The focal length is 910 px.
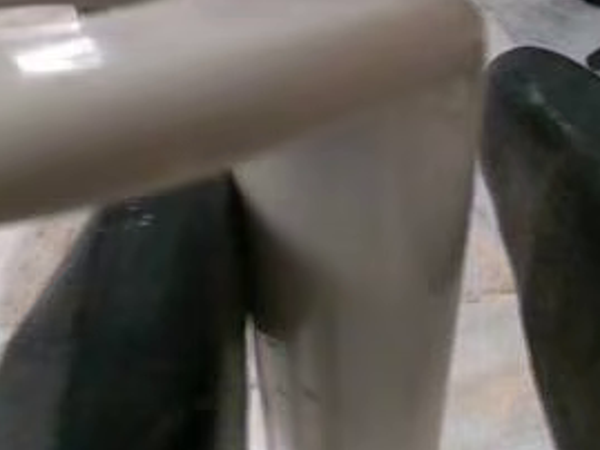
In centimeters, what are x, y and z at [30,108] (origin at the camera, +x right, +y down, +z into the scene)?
(-2.1, -0.9, 6.9)

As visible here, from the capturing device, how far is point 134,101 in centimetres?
7.2

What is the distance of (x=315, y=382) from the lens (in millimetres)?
94

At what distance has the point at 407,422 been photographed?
0.103 m

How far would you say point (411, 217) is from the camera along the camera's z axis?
0.078 meters

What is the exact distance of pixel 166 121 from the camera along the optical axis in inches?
2.86

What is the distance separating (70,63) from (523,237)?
4.3cm

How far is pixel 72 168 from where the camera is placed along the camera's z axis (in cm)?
7.0

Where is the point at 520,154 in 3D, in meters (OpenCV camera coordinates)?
(0.020, -0.007, 0.083)

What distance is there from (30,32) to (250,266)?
0.091 ft

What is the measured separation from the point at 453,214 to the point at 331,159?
0.015 meters

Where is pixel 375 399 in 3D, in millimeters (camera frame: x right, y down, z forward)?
(8, 18, 97)

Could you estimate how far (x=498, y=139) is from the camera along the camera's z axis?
8.8 cm

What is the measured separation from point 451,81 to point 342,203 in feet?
0.044

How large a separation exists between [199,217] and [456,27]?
2.6cm

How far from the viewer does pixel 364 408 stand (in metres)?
0.098

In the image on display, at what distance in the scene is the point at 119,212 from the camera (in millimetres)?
76
